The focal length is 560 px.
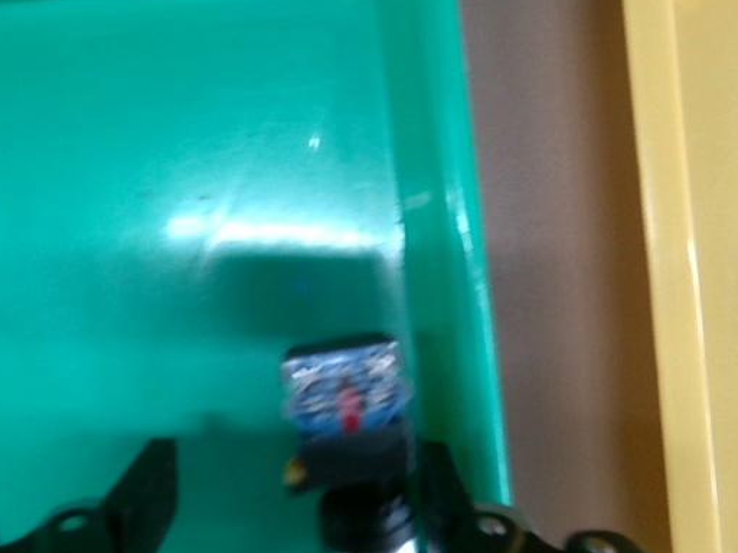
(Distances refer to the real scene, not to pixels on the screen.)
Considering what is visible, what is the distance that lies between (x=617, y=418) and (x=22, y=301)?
20.4cm

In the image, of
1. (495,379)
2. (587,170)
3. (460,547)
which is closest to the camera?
(460,547)

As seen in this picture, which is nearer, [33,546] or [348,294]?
[33,546]

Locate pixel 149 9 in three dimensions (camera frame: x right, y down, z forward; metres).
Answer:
(-0.074, -0.090, 0.180)

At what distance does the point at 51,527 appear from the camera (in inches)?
4.24

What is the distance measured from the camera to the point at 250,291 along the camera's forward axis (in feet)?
0.607

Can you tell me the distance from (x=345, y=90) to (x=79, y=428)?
0.144 m

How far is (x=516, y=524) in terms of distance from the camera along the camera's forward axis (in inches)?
4.54

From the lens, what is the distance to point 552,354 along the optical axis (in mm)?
192

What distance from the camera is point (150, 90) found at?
0.181 meters

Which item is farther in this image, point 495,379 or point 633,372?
point 633,372

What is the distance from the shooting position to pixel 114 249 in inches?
7.12

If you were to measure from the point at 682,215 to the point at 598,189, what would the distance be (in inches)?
1.17

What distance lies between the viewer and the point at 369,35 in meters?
0.186

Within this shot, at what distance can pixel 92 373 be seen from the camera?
181 millimetres

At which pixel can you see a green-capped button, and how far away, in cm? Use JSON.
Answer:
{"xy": [368, 519], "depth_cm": 16.6}

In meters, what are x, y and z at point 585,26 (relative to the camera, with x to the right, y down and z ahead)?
(0.073, -0.085, 0.190)

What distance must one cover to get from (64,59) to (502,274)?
16.3 cm
